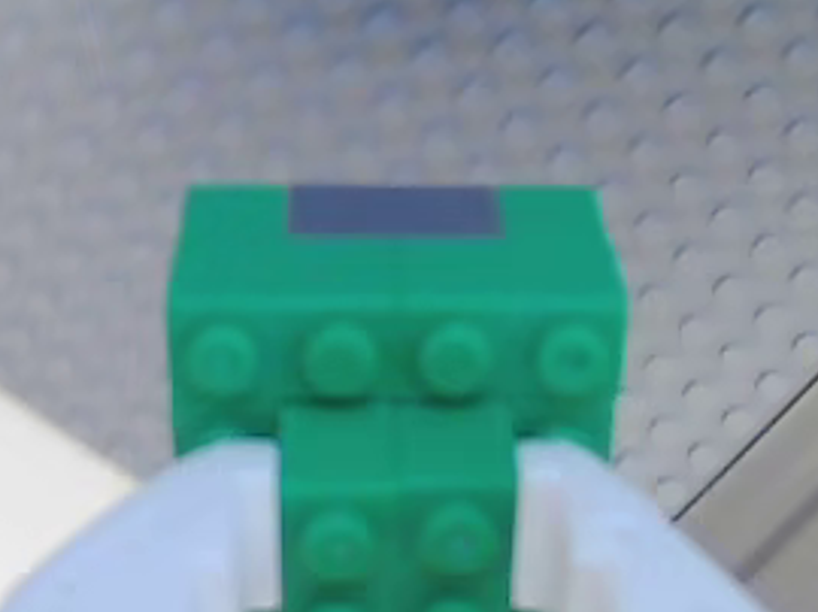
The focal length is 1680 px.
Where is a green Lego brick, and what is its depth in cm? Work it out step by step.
Position in the image: (401, 492)
Endpoints: (283, 533), (513, 533)
Size in the image = 513 - 283 = 230 px
True size ≈ 1.6 cm
Distance from the camera = focal length × true size / size in the image = 1680 × 1.6 / 230 = 11.7 cm
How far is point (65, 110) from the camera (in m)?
0.238
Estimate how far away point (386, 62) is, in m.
0.231
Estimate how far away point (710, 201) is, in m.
0.236
